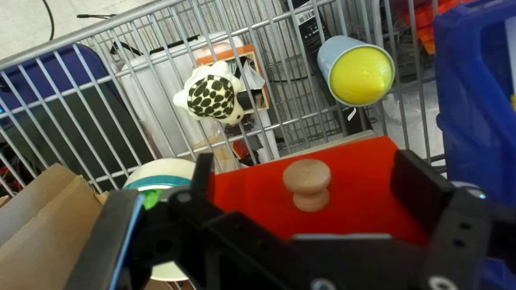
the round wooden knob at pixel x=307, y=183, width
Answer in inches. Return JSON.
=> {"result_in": 0.9}
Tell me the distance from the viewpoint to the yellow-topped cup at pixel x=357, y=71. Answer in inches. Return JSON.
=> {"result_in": 9.3}
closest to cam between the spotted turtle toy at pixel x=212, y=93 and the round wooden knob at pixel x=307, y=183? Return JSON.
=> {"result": "round wooden knob"}
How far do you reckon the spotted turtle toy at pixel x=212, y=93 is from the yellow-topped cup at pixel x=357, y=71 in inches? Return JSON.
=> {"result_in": 4.9}
